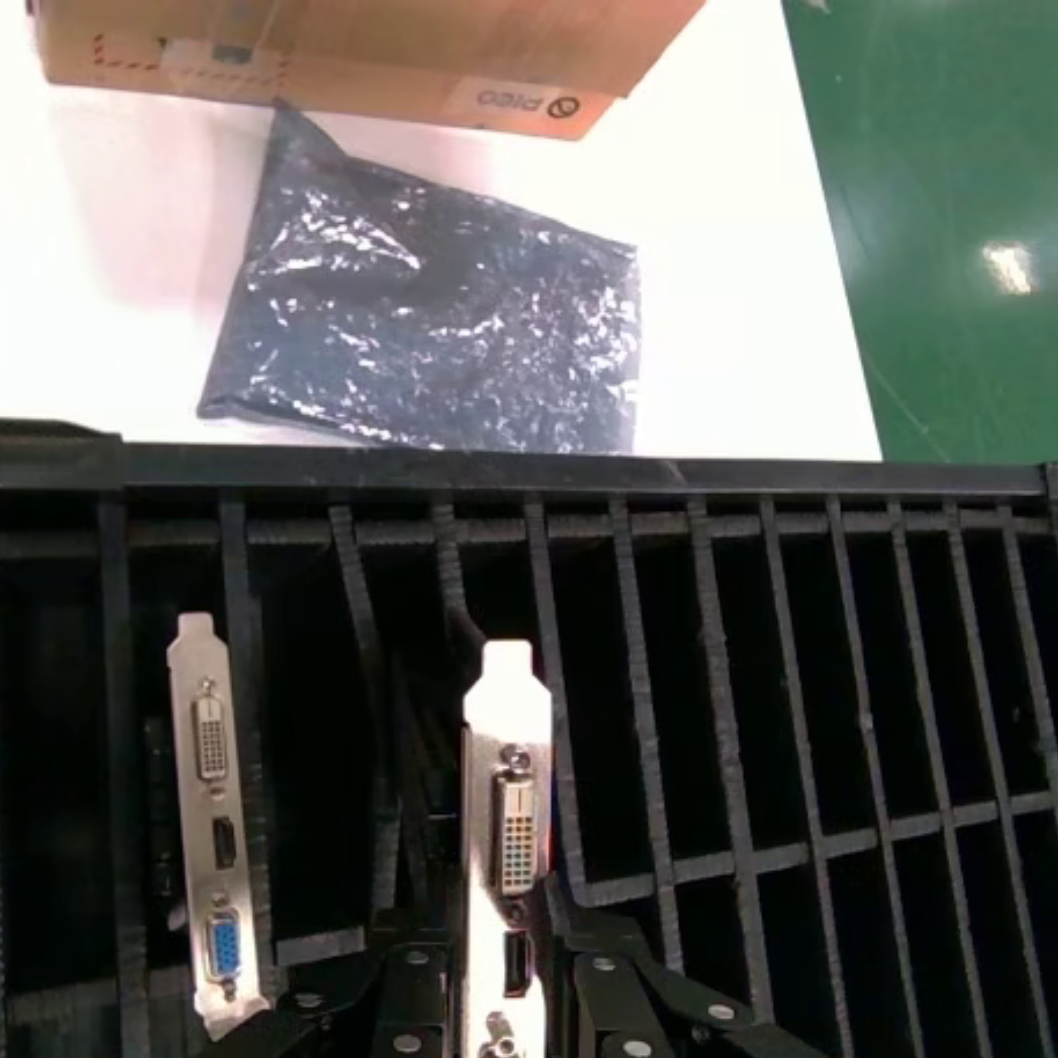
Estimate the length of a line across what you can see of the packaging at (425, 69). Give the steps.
True size: about 30.4 cm
Endpoints: (47, 69), (647, 69)
Size in the image = 647 - 47 = 600 px
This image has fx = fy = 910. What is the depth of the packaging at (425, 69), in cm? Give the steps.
Distance from the camera = focal length * true size / size in the image = 910 * 30.4 / 600 = 46.1 cm
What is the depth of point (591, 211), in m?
0.548
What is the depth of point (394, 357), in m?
0.468
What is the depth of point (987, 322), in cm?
175.1
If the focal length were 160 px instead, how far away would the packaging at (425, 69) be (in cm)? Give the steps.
Distance from the camera = focal length * true size / size in the image = 160 * 30.4 / 600 = 8.1 cm
